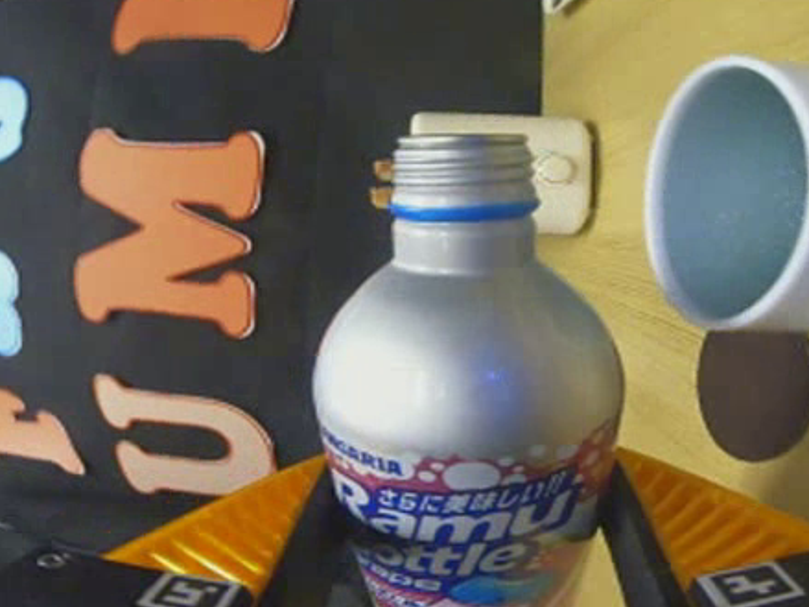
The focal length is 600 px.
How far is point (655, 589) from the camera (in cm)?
8.0
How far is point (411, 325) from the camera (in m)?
0.105
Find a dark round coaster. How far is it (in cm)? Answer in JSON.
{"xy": [750, 432], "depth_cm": 20.8}
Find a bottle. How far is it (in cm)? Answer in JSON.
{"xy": [472, 368], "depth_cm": 9.9}
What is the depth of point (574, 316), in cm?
11.2
